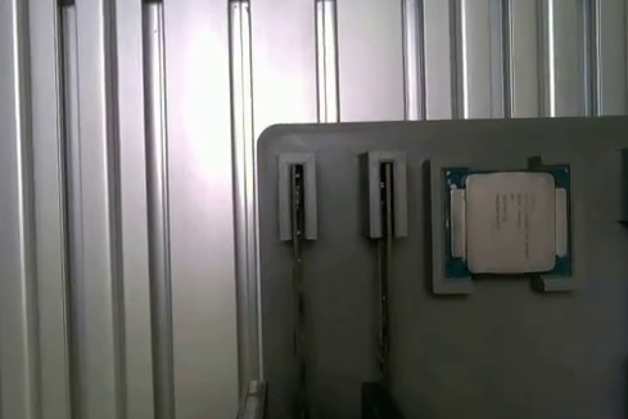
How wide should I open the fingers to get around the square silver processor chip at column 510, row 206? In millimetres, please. 38 mm, roughly.
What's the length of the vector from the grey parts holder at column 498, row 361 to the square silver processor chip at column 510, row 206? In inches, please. I get 2.8 in.
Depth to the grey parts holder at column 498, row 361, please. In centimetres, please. It's roughly 22.3 cm from the lens.
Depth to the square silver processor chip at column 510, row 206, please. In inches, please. Looks like 8.2 in.
